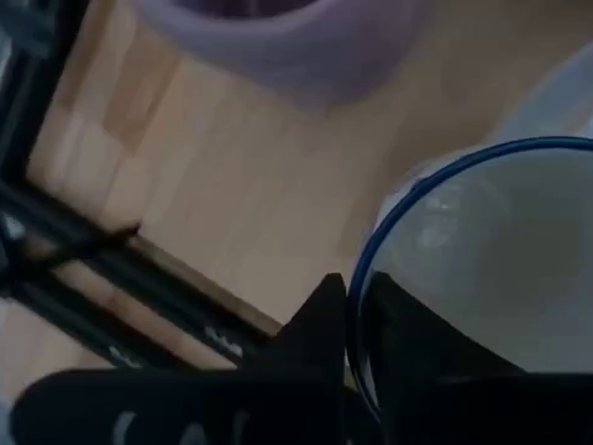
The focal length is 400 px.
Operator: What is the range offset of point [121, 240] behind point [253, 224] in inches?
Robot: 2.6
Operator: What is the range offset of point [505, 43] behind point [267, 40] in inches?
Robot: 3.0
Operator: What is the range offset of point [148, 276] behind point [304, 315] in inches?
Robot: 7.2
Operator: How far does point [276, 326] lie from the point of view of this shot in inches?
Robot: 10.3
